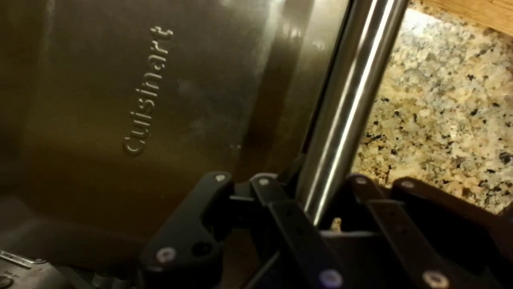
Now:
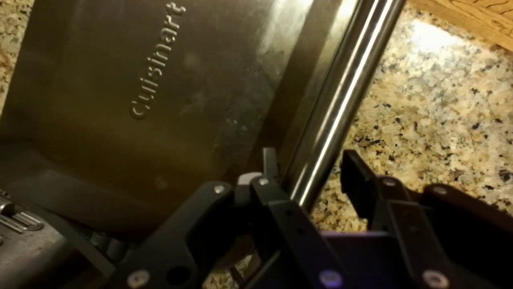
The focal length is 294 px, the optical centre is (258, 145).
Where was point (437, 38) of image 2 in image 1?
[430, 27]
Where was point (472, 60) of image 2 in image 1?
[466, 46]
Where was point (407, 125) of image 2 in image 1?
[407, 117]
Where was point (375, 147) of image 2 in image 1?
[377, 142]
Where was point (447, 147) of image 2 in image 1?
[447, 135]
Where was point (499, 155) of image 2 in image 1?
[498, 139]
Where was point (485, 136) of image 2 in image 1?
[484, 121]
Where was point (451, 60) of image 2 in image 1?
[445, 48]
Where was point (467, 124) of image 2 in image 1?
[465, 111]
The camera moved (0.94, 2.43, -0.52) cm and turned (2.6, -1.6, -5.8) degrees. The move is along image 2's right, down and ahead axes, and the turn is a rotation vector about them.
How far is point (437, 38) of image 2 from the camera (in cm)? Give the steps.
Match in image 1: (430, 27)
Lens distortion: small
With the camera's turn undone = (430, 27) rotated by (-2.6, 1.6, 5.8) degrees = (449, 59)
Parallax in y = 59 - 38 = 21 px
Pixels from centre = 59 - 145 = -86 px
Depth = (focal length · move down - pixels from centre · move ahead) / parallax = (294 · 2.43 - (-86) · (-0.52)) / 21 = (714.42 - 44.72) / 21 = 669.7 / 21 = 31.9 cm
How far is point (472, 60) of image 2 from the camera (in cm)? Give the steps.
Match in image 1: (466, 46)
Lens distortion: small
With the camera's turn undone = (466, 46) rotated by (-2.6, 1.6, 5.8) degrees = (484, 81)
Parallax in y = 81 - 60 = 21 px
Pixels from centre = 81 - 145 = -64 px
Depth = (focal length · move down - pixels from centre · move ahead) / parallax = (294 · 2.43 - (-64) · (-0.52)) / 21 = (714.42 - 33.28) / 21 = 681.14 / 21 = 32.4 cm
